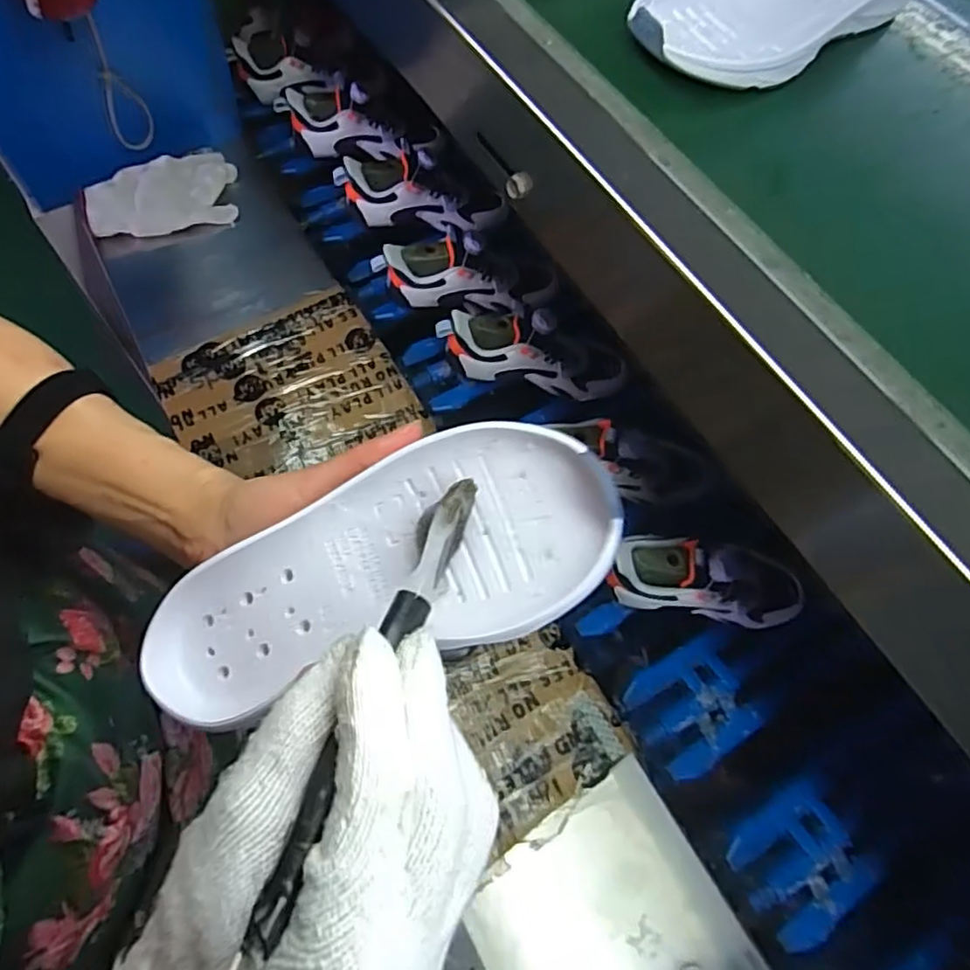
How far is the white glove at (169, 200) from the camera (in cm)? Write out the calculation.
Edges: (83, 203), (237, 176)
Physical size ≈ 19.2 cm
Apparent size = √((237 - 83)² + (203 - 176)²) = 156 px
Focal length ≈ 660 px
Depth = focal length × physical size / apparent size = 660 × 19.2 / 156 = 81.2 cm
